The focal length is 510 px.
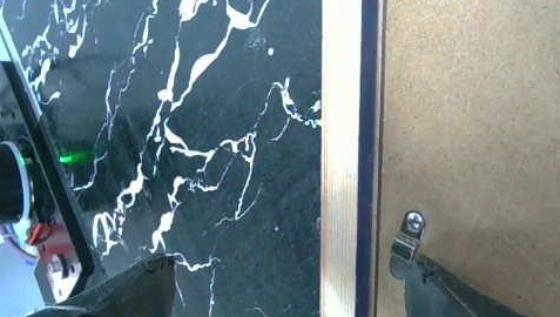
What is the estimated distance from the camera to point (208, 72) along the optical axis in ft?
0.766

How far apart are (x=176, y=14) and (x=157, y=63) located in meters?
0.028

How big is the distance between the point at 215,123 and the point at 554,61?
0.488 feet

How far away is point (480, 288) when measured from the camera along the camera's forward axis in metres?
0.134

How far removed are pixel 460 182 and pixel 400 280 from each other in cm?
3.7

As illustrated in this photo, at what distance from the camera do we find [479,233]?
133 mm

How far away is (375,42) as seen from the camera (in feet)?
0.503

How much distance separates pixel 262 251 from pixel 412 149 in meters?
0.094

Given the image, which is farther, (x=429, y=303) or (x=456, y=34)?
(x=456, y=34)

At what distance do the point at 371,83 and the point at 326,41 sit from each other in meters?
0.019

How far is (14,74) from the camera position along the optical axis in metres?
0.424

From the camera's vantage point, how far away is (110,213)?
1.059 feet

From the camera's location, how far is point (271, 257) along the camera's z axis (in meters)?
0.213

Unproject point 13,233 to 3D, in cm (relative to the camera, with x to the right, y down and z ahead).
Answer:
(-24.1, 6.8, 47.1)

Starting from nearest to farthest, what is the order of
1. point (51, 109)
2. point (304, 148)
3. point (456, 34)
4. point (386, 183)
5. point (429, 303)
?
point (429, 303), point (456, 34), point (386, 183), point (304, 148), point (51, 109)

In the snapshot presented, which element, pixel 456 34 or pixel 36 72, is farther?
pixel 36 72

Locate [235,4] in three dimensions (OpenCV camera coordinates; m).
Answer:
(-0.018, -0.062, 0.216)

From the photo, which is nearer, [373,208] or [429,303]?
[429,303]

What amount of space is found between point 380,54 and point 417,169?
0.036 m

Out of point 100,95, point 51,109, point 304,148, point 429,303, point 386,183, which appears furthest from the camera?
point 51,109

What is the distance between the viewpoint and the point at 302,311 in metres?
0.203

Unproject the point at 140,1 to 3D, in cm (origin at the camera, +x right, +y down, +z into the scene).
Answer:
(-7.1, -7.9, 27.1)

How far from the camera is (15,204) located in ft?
1.250
